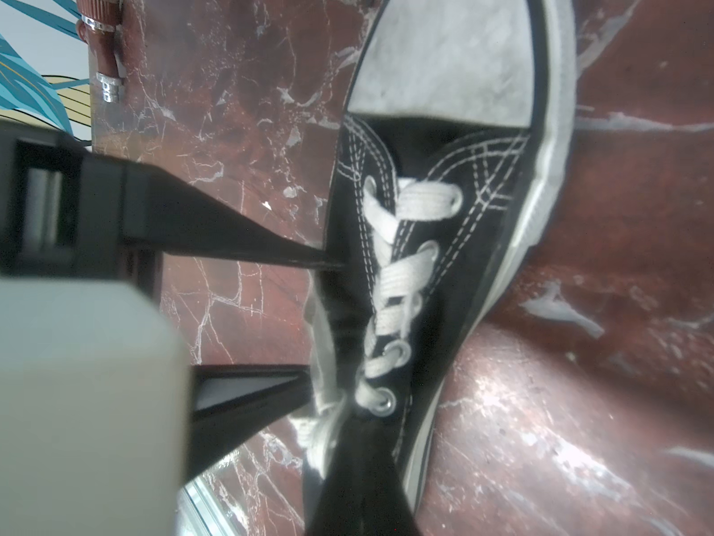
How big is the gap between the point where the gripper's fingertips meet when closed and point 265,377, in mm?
56

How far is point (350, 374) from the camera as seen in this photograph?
0.385 feet

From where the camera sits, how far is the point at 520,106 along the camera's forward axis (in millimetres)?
81

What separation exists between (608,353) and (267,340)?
0.663 feet

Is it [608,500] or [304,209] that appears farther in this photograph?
[304,209]

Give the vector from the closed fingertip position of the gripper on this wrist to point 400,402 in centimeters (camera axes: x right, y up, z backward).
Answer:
(1.4, 0.6, -0.8)

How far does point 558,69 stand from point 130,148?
0.46m

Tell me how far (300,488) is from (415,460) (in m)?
0.14

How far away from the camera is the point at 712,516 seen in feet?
0.30

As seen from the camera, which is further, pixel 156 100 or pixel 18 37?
pixel 18 37

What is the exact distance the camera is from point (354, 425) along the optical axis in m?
0.09

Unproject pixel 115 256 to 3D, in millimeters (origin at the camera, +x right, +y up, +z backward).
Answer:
(-64, 3, -80)

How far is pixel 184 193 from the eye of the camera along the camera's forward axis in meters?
0.09

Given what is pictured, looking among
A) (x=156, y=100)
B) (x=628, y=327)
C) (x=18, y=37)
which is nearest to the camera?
(x=628, y=327)

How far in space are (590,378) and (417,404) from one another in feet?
0.20

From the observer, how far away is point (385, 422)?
10.3cm

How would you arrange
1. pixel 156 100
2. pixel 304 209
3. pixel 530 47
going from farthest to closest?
pixel 156 100 → pixel 304 209 → pixel 530 47

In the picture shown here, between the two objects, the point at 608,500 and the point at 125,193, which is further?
the point at 608,500

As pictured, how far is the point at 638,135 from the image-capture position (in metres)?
0.09

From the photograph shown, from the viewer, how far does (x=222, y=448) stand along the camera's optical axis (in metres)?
0.10

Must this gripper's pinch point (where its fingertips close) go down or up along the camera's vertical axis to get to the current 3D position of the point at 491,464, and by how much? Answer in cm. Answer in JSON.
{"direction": "down", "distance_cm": 3.1}

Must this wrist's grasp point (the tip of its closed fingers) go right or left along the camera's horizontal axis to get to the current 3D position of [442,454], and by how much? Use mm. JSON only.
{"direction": "right", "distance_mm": 41}

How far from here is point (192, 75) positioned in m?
0.26

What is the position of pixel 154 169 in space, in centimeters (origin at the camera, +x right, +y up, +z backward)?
(-5.7, 2.6, -8.4)

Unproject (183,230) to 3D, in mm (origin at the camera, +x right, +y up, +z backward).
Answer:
(-51, 10, -89)

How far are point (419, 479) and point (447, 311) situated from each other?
92 mm

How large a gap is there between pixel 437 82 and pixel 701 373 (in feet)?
0.37
